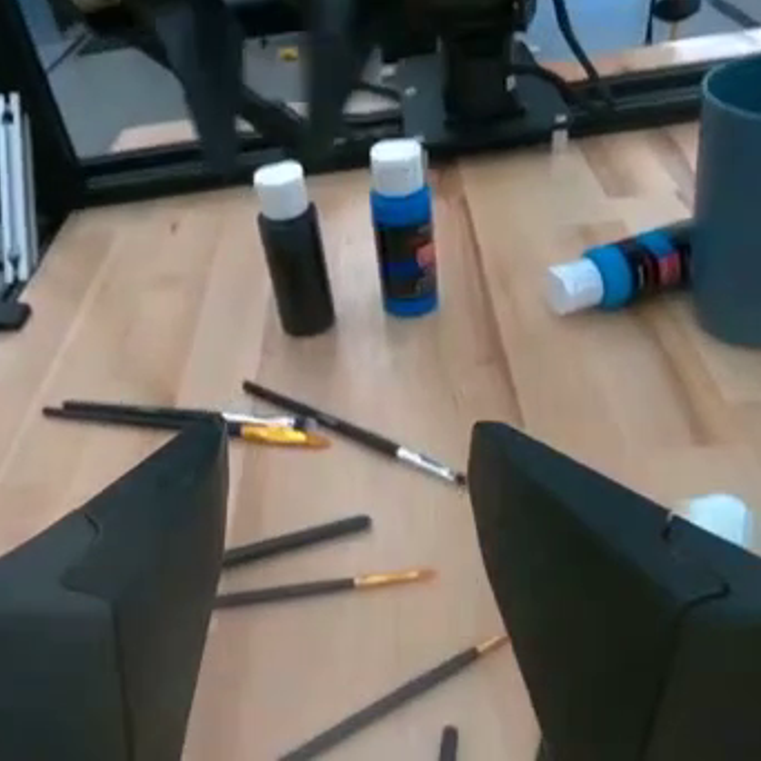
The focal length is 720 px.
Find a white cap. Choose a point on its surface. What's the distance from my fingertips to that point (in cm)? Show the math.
Where the fingertips would meet: pixel (362, 487), depth ~ 10.9 cm
White cap: pixel (281, 185), depth ~ 37.7 cm
Ahead = object depth - fingertip depth = 37.7 - 10.9 = 26.8 cm
Right of the fingertips ~ -1.6 cm
Down from the fingertips ~ -11.2 cm
Total distance = sqrt(ahead**2 + right**2 + down**2) = sqrt(26.8**2 + (-1.6)**2 + (-11.2)**2) = 29.1 cm
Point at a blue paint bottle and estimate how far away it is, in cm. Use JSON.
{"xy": [394, 159], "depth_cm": 36.8}
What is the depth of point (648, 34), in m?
1.107
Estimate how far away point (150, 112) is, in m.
3.018
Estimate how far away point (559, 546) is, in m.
0.078
